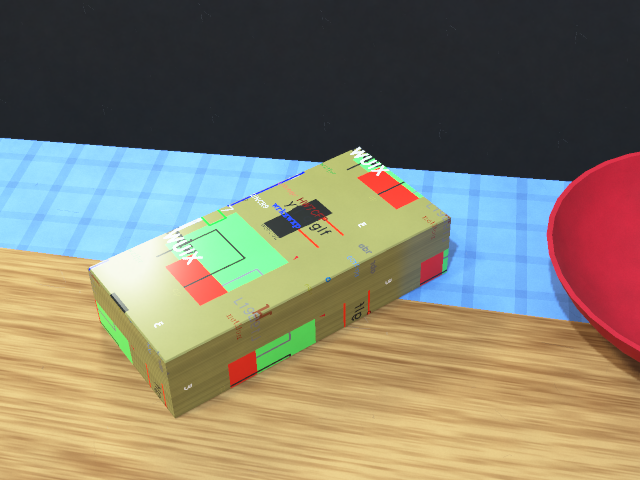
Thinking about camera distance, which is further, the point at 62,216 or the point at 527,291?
the point at 62,216

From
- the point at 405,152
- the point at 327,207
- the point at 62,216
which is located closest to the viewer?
the point at 327,207

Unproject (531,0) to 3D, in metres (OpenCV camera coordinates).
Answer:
(0.160, -0.182, 0.773)

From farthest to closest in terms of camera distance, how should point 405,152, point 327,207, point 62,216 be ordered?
point 405,152 → point 62,216 → point 327,207

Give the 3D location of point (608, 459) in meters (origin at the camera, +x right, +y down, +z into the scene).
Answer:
(0.140, 0.107, 0.496)

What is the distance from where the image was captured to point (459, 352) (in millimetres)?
551

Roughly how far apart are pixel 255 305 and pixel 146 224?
0.147 meters

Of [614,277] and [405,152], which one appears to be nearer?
[614,277]

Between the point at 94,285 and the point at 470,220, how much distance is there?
9.23 inches

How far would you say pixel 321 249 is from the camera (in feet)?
1.808

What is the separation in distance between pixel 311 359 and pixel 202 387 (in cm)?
6.4

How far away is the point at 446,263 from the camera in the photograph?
0.593m

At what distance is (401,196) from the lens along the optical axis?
0.584 meters

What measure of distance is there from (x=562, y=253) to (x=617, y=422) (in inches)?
3.82

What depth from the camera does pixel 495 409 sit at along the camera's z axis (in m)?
0.521

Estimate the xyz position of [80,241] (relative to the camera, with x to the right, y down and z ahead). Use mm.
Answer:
(-147, 1, 627)

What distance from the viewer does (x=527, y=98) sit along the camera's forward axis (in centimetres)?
83.0

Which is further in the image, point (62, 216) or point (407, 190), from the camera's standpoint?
point (62, 216)

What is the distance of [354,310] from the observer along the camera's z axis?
1.846 feet

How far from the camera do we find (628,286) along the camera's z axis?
58.0 cm

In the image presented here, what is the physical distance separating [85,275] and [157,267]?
8.0 cm

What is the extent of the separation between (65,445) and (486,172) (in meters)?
0.491

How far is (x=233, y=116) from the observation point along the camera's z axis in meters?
0.887
